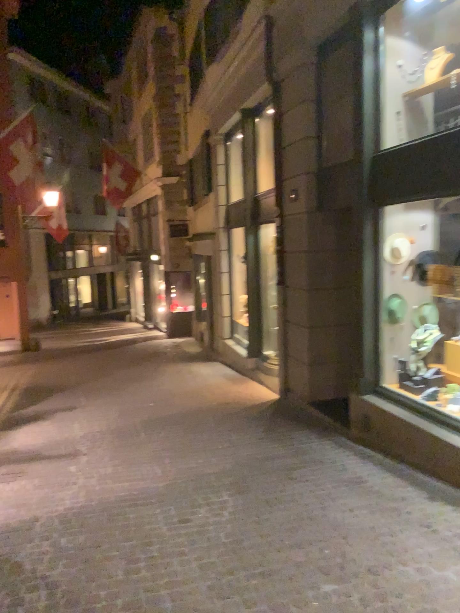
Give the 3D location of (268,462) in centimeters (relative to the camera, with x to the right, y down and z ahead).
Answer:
(35, 146, 461)

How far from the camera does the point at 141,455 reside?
16.2 feet

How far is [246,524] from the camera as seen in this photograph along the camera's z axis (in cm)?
345

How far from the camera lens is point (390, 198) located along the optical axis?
4.68 metres

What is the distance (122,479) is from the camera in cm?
437

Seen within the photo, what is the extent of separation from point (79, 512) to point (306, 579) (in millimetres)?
1813

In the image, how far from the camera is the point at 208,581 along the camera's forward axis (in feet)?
9.32

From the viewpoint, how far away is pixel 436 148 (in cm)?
416

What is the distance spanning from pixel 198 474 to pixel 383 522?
1.65 m

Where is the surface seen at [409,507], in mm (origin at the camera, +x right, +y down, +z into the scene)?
(1252, 1442, 3545)

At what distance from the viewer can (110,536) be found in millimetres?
3383

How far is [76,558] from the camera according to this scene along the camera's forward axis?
3123 millimetres

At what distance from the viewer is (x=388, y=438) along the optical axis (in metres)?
4.69

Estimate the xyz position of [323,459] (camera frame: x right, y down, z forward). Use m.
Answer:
(0.85, 1.44, 4.60)
